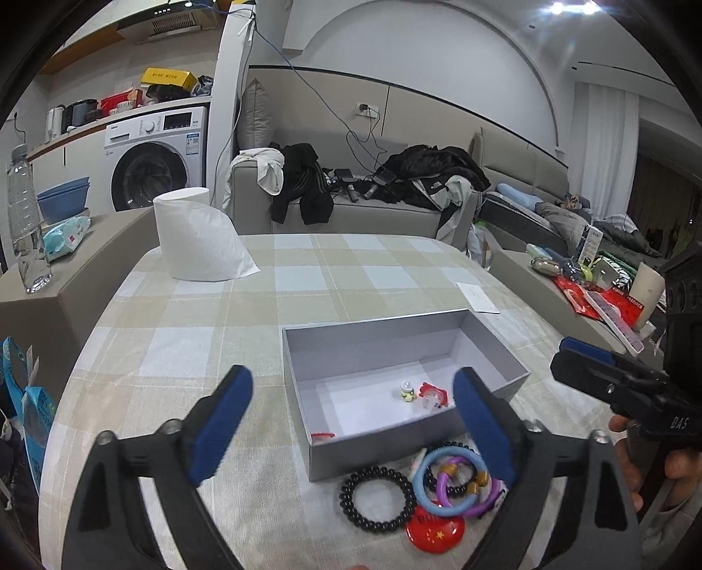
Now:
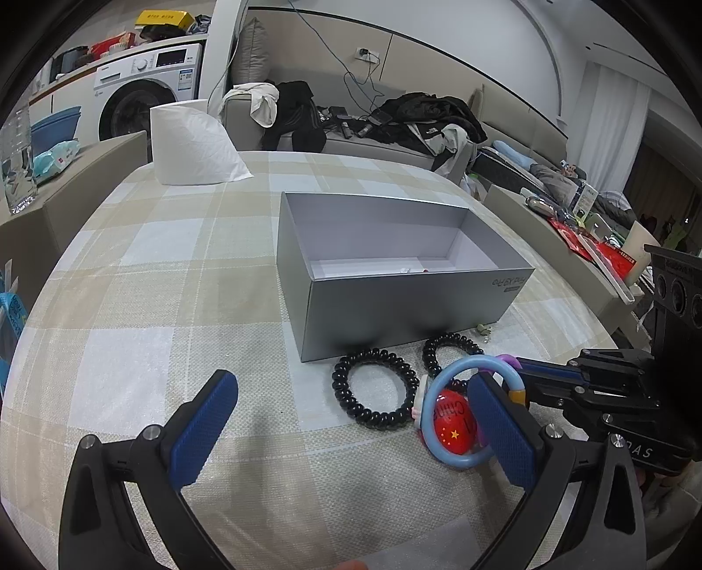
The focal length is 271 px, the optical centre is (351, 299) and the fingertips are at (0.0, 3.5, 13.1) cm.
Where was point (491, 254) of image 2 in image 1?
[490, 354]
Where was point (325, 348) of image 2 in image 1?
[331, 471]
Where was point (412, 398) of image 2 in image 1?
[409, 506]
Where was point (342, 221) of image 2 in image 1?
[343, 344]
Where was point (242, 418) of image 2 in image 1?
[262, 528]
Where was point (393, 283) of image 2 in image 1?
[385, 431]
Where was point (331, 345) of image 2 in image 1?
[336, 469]
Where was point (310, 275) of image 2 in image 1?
[310, 436]
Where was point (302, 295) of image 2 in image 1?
[305, 440]
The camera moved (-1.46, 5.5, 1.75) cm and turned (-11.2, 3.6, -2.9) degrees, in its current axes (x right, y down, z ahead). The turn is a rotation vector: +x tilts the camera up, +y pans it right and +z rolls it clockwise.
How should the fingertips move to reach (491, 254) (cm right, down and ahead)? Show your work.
Match in image 1: (490, 354)
Lens distortion: too large to triangulate
Estimated depth ~ 22.5 cm
Right of the camera ~ 13.0 cm
Down from the camera ~ -4.2 cm
From the fingertips = (right, down, depth) - fingertips = (13.0, -4.2, 22.5) - (0.0, 3.5, 13.1) = (13.0, -7.7, 9.4) cm
Between the fingers? no
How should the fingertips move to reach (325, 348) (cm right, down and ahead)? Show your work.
Match in image 1: (331, 471)
Lens distortion: too large to triangulate
Estimated depth ~ 15.3 cm
Right of the camera = (x - centre x) * depth / focal length = (325 - 351) * 15.3 / 271 = -1.5 cm
Down from the camera = (y - centre y) * depth / focal length = (348 - 299) * 15.3 / 271 = 2.8 cm
From the fingertips = (right, down, depth) - fingertips = (-1.5, 2.8, 15.3) - (0.0, 3.5, 13.1) = (-1.5, -0.7, 2.2) cm
Between the fingers? no
